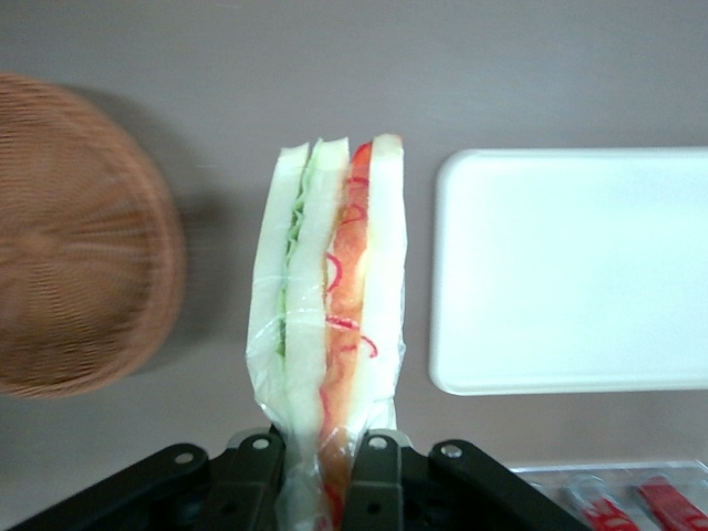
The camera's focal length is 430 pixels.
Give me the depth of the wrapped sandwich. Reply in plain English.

Maybe 133mm.

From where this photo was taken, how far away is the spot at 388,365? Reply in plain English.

The spot at 388,365 sits about 131mm away.

